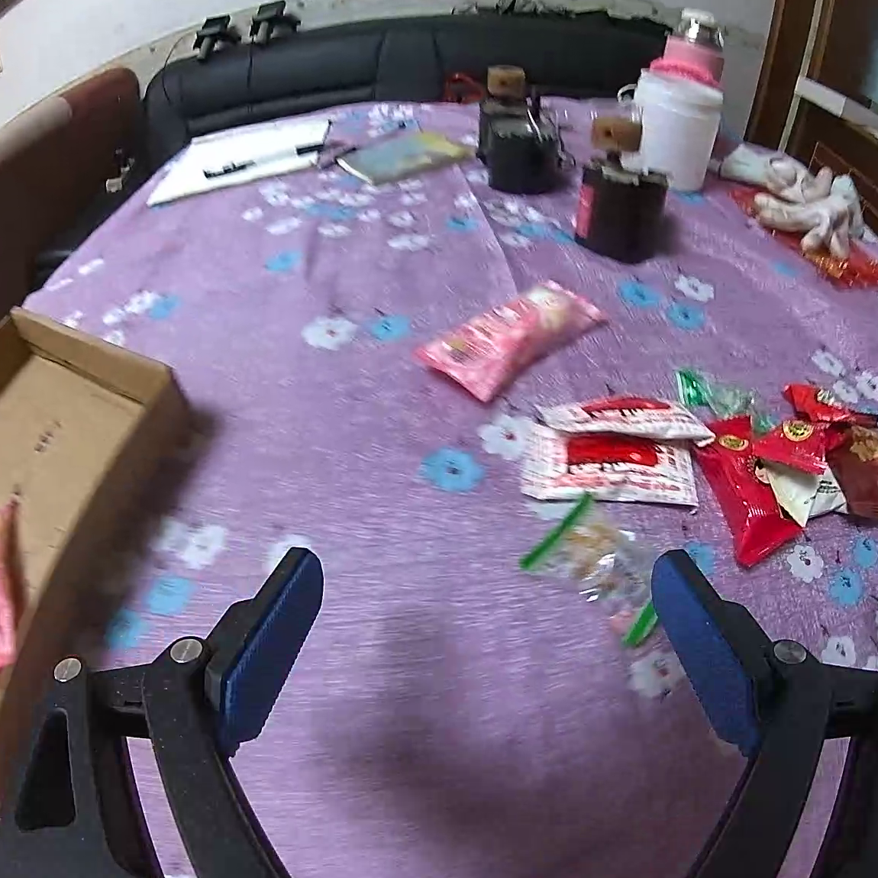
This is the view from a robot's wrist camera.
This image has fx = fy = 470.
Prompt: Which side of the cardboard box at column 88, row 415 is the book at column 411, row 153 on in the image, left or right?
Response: right

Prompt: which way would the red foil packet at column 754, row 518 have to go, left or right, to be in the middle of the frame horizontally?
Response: left

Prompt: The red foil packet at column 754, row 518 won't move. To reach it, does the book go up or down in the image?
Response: down

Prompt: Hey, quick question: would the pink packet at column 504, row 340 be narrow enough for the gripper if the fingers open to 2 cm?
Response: No.

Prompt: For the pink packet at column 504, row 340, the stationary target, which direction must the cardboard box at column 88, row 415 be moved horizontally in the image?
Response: right

